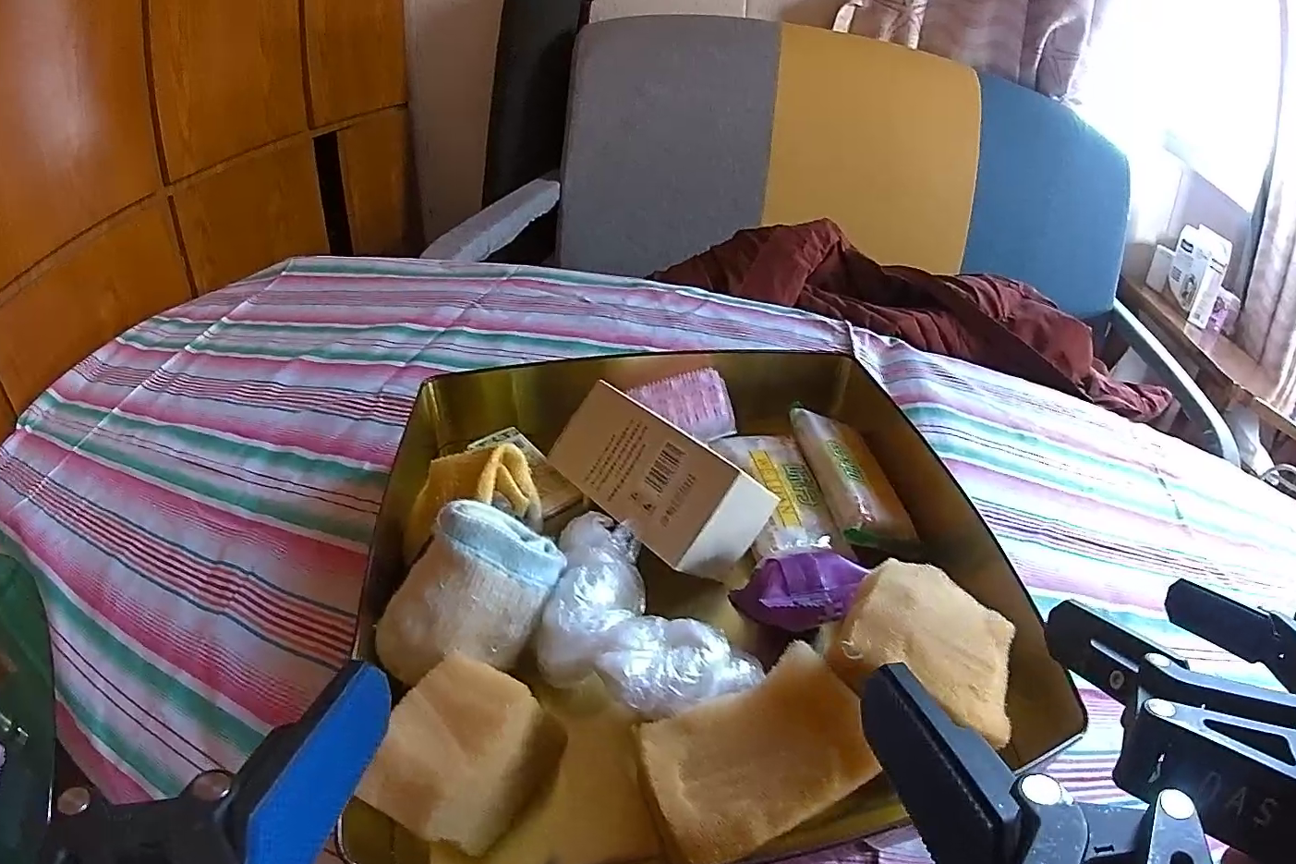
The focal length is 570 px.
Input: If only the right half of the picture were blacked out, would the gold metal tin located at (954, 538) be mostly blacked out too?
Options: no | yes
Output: yes
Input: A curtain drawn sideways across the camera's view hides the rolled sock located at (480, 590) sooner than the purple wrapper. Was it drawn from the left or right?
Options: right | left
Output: left
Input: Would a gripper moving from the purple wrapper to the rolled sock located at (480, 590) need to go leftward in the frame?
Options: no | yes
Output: yes
